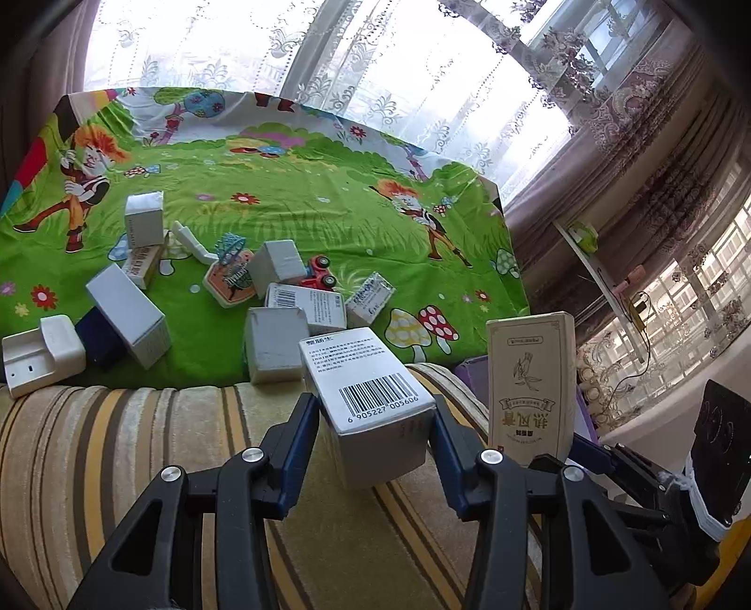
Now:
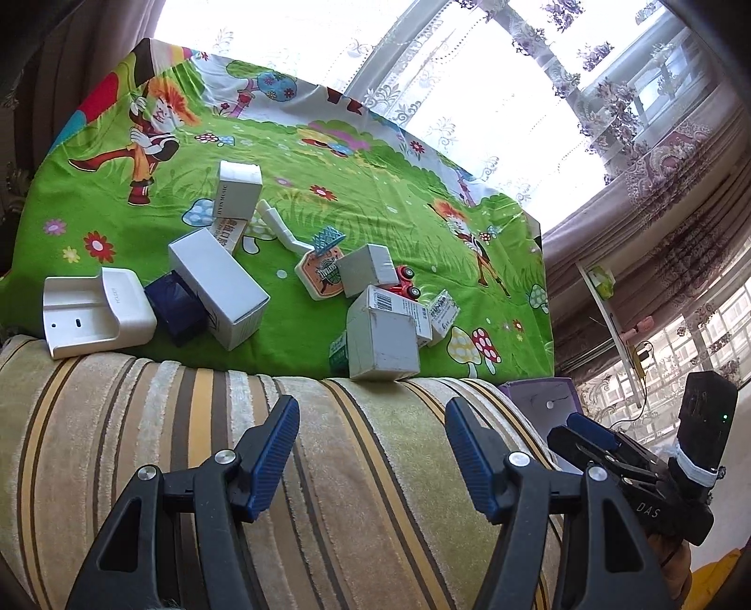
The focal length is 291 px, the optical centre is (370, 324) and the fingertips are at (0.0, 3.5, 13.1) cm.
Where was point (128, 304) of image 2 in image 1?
[62, 343]
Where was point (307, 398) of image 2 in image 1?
[194, 406]
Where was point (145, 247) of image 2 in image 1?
[81, 289]
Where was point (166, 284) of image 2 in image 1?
[90, 320]
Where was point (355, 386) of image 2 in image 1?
[250, 390]
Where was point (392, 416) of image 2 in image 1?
[275, 418]
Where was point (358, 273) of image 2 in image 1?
[262, 273]
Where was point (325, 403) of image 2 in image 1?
[209, 411]
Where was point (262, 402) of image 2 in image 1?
[150, 414]
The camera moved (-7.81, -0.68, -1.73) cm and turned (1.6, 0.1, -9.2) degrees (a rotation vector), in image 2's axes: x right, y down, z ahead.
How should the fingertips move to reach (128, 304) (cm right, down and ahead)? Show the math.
In image 1: (62, 343)
Lens distortion: too large to triangulate
Estimated depth ≈ 13.7 cm
Right of the camera ≈ -15.4 cm
Down from the camera ≈ -1.3 cm
From the fingertips = (right, down, depth) − fingertips = (-15.4, -1.3, 13.7) − (0.0, 3.5, 13.1) = (-15.4, -4.8, 0.6) cm
Between the fingers? no
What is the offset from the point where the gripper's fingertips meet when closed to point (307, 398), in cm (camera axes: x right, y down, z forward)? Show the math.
In image 1: (194, 406)
Lens distortion: too large to triangulate
Estimated depth ≈ 16.2 cm
Right of the camera = (x − centre x) × depth / focal length = (307 − 370) × 16.2 / 291 = -3.5 cm
Down from the camera = (y − centre y) × depth / focal length = (398 − 324) × 16.2 / 291 = 4.1 cm
From the fingertips = (right, down, depth) − fingertips = (-3.5, 4.1, 16.2) − (0.0, 3.5, 13.1) = (-3.5, 0.6, 3.1) cm
Between the fingers? no
